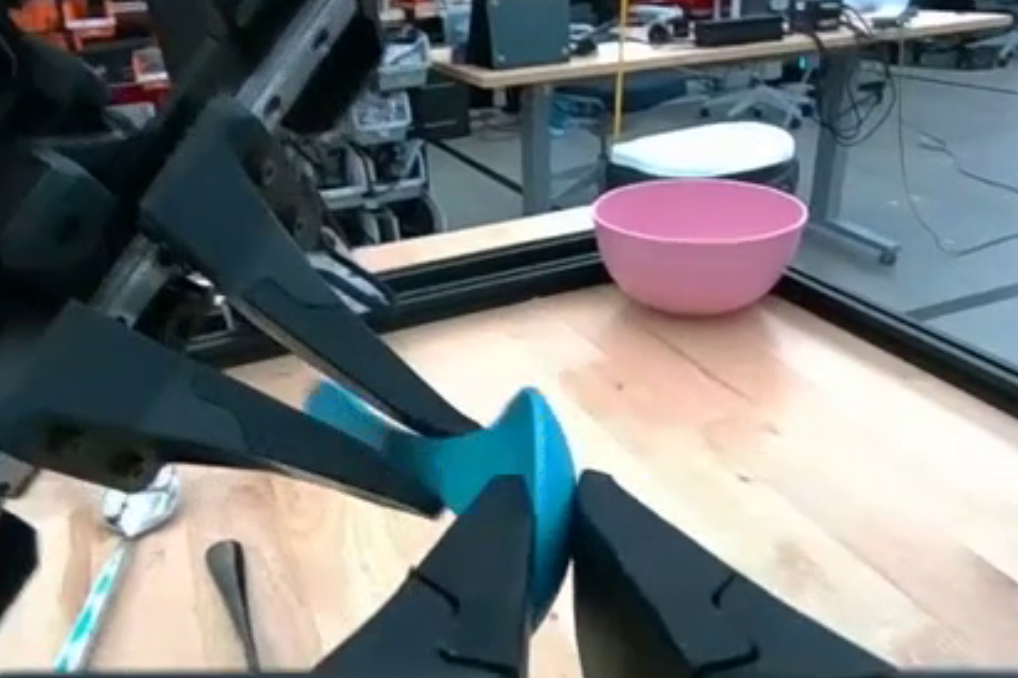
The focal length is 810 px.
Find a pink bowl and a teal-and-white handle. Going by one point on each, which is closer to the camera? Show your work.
Pink bowl: pixel (671, 269), depth ≈ 54.7 cm
Teal-and-white handle: pixel (75, 649), depth ≈ 33.9 cm
Compare the depths: 33.9 < 54.7
Answer: teal-and-white handle
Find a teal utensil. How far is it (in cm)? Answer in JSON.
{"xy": [517, 448], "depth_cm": 11.2}
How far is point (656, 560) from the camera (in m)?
0.078
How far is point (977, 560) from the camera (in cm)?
35.6
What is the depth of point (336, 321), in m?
0.153
